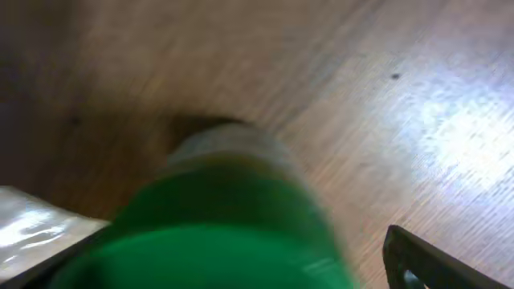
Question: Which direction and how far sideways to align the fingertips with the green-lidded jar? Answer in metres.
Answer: left by 0.005

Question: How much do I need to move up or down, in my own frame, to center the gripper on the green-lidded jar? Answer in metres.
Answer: up by 0.042

